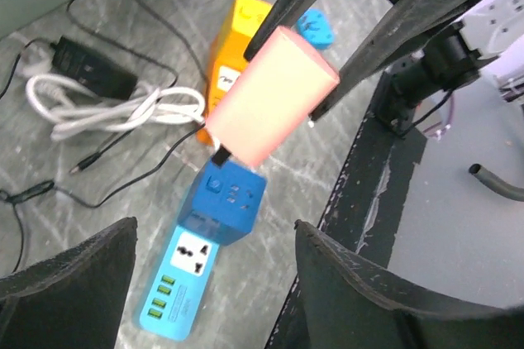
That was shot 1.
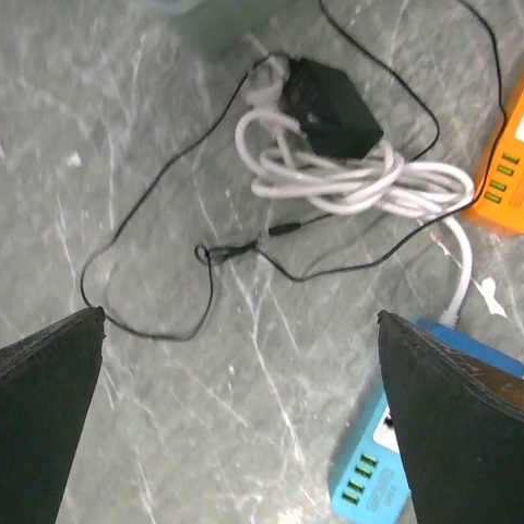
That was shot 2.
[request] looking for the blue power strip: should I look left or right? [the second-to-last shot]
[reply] Left.
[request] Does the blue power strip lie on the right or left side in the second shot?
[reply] Right.
